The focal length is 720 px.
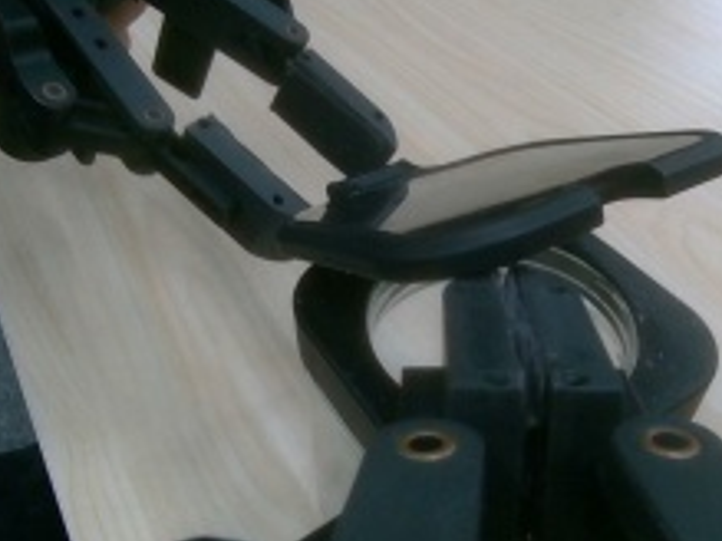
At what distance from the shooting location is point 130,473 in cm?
22.4

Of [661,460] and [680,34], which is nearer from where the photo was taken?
[661,460]

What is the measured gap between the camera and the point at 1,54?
0.180 m

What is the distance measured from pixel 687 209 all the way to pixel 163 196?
23.1 centimetres

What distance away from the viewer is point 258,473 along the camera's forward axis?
22.2cm

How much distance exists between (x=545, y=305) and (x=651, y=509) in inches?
1.36

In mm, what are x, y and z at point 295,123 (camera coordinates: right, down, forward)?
(-20, -46, 231)

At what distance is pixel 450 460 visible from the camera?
0.066 metres

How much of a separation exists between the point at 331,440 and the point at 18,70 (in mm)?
133

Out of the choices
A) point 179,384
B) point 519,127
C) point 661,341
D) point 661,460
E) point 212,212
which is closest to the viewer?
point 661,460

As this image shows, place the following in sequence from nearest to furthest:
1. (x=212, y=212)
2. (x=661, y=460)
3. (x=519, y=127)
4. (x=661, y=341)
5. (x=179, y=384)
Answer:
(x=661, y=460) < (x=661, y=341) < (x=212, y=212) < (x=179, y=384) < (x=519, y=127)

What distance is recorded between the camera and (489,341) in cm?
8.2

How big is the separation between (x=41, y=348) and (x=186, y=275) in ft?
0.183

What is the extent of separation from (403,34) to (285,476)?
30.0 centimetres

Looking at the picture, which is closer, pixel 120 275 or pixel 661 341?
pixel 661 341

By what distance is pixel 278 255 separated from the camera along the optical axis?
0.194 m

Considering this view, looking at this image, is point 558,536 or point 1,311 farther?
point 1,311

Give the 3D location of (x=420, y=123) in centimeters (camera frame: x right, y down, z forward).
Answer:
(3.1, -7.4, 36.1)

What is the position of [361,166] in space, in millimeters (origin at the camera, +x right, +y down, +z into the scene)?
(1, -33, 228)

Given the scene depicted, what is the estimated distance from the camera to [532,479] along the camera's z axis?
7.7 centimetres

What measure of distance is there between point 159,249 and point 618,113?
0.784 feet

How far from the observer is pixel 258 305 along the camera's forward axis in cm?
27.3

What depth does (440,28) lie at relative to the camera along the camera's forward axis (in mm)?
442
